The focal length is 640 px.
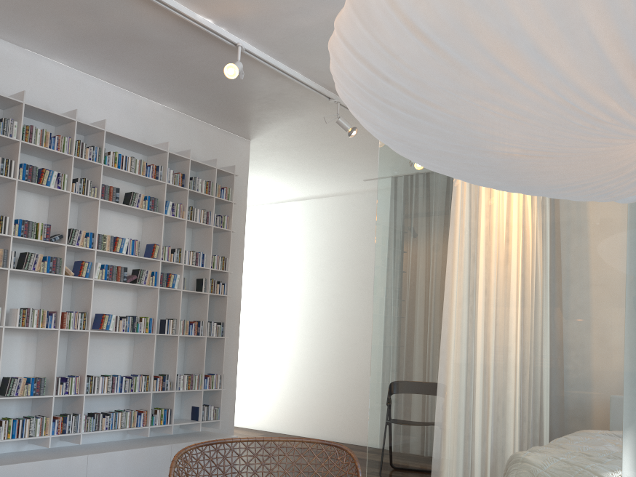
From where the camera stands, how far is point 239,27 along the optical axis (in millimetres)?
3695

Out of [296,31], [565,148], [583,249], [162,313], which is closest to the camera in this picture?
[565,148]

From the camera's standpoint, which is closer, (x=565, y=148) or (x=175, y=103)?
(x=565, y=148)

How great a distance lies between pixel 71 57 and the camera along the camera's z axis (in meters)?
4.21

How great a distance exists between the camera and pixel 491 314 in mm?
2655

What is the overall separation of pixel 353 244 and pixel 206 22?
153 inches

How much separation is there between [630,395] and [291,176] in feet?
16.0

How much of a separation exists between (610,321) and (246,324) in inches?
236

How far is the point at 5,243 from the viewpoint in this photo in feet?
12.3

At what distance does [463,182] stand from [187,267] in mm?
2653

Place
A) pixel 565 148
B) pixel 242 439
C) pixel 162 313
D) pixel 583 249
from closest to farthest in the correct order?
1. pixel 565 148
2. pixel 242 439
3. pixel 583 249
4. pixel 162 313

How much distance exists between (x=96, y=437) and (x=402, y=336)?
2.50 metres

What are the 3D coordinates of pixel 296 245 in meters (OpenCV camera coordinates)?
(-0.25, 0.09, 7.68)

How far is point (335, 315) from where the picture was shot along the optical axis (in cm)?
716

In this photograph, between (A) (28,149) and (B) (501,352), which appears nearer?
(B) (501,352)

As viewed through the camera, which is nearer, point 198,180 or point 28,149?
point 28,149

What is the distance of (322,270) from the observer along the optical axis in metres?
7.38

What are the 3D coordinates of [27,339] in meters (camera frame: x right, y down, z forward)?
(-1.78, 0.62, 3.96)

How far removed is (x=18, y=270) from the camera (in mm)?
3726

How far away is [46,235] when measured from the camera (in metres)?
3.90

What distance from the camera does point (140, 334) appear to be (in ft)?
14.3

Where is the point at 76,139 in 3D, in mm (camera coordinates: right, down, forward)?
(-1592, -649, 4344)

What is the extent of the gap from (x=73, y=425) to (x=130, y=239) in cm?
125
